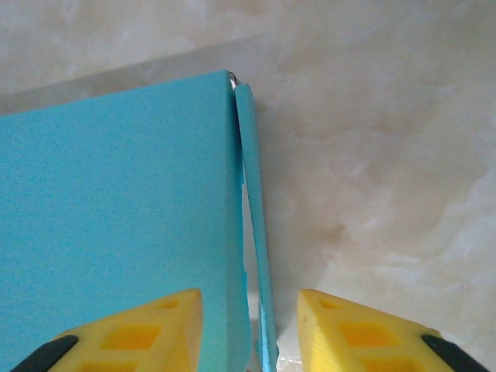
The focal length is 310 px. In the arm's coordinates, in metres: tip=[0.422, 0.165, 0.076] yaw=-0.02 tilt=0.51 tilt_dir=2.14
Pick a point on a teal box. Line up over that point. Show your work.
Teal box: pixel (121, 182)
Going straight down, the gripper lands at: (287, 254)
Gap right in the picture ~ -0.067 m
Gap up in the picture ~ 0.038 m
Picture right, in the arm's axes = (cos(yaw), sin(yaw)) = (cos(-0.02), sin(-0.02)) = (1.000, -0.020)
Picture up, in the arm's axes = (-sin(yaw), cos(yaw)) = (0.020, 1.000)
Move = gap right * picture right + gap up * picture up = -0.067 * (1.000, -0.020) + 0.038 * (0.020, 1.000) = (-0.066, 0.039) m
Goal = tip + move = (0.422, 0.165) + (-0.066, 0.039) = (0.356, 0.204) m
Length of the move = sqrt((-0.066)**2 + 0.039**2) = 0.077 m
Lined up before moving (within 0.02 m)? 0.077 >= 0.02, so no
